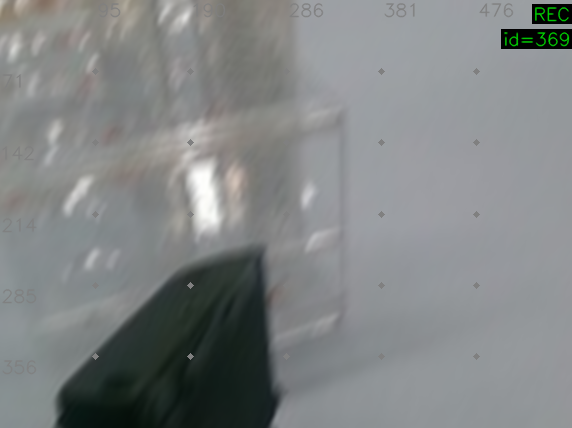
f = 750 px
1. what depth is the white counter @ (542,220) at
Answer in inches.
~10.1 inches
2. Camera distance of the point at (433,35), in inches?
~14.5 inches
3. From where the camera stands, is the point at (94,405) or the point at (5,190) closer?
the point at (94,405)
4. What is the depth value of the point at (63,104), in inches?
~7.5 inches
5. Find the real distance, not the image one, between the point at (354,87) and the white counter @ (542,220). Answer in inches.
~4.4 inches
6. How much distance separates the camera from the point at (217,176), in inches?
~7.3 inches
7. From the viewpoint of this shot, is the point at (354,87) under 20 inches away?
yep
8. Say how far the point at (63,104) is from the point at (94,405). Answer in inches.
~5.3 inches
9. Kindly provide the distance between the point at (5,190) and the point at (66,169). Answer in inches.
~0.5 inches
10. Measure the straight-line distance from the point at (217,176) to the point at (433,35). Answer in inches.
~8.6 inches
